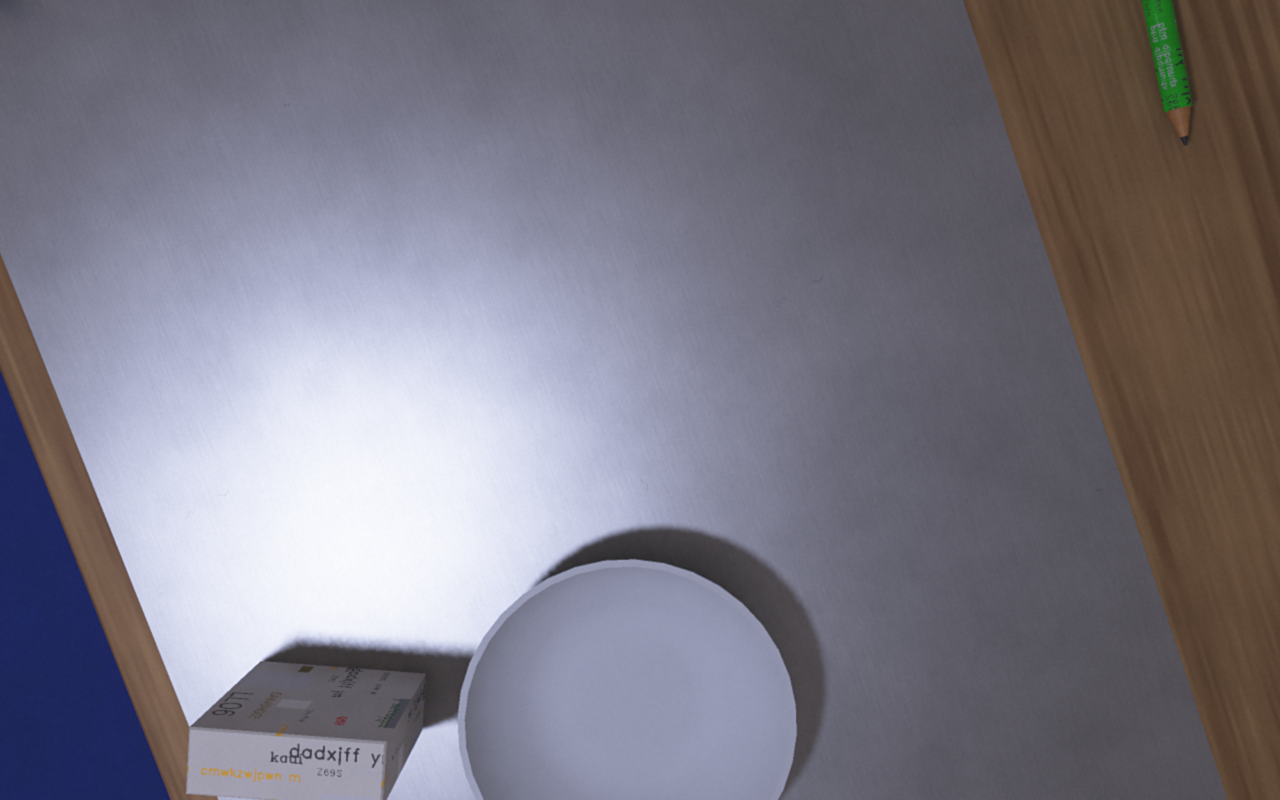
(1) Please compute the straight-line distance between the bowl at pixel [627, 693] and the box at pixel [307, 734]. Report lengths in cm.
Solution: 14.4 centimeters
(2) What's the distance to the surface at [859, 345] from the camera position, in cm?
Solution: 51.2 centimeters
(3) Report the depth value at the bowl at pixel [627, 693]. Report lengths in cm.
Solution: 52.0 centimeters
